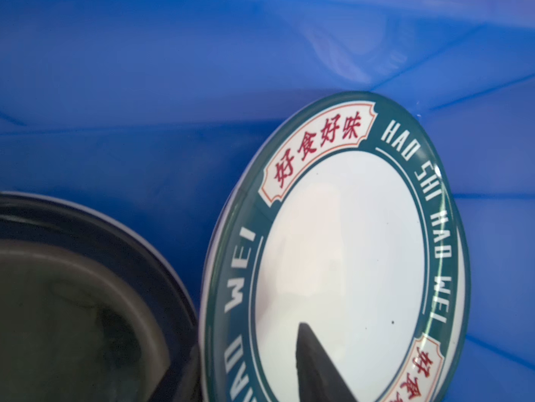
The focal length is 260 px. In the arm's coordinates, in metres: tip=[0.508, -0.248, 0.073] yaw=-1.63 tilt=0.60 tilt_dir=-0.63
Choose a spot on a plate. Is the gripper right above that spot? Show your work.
Plate: pixel (337, 244)
Where the gripper would land: (249, 337)
Offset right in the image ~ 0.056 m
Offset up in the image ~ 0.025 m
Image right, in the arm's axes = (cos(yaw), sin(yaw)) = (cos(-1.63), sin(-1.63)) = (-0.059, -0.998)
Image up, in the arm's axes = (-sin(yaw), cos(yaw)) = (0.998, -0.059)
Move = offset right * image right + offset up * image up = 0.056 * (-0.059, -0.998) + 0.025 * (0.998, -0.059) = (0.022, -0.057) m
Target = tip + move = (0.508, -0.248) + (0.022, -0.057) = (0.530, -0.305) m
Length of the move = sqrt(0.022**2 + (-0.057)**2) = 0.061 m
Lined up (within 0.02 m)? 0.061 >= 0.02, so no
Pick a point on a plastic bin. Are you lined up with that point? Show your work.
Plastic bin: pixel (152, 37)
Where the gripper would land: (249, 337)
Offset right in the image ~ -0.033 m
Offset up in the image ~ 0.084 m
Image right, in the arm's axes = (cos(yaw), sin(yaw)) = (cos(-1.63), sin(-1.63)) = (-0.059, -0.998)
Image up, in the arm's axes = (-sin(yaw), cos(yaw)) = (0.998, -0.059)
Move = offset right * image right + offset up * image up = -0.033 * (-0.059, -0.998) + 0.084 * (0.998, -0.059) = (0.086, 0.028) m
Target = tip + move = (0.508, -0.248) + (0.086, 0.028) = (0.594, -0.220) m
Length of the move = sqrt(0.086**2 + 0.028**2) = 0.090 m
Lined up (within 0.02 m)? 0.090 >= 0.02, so no
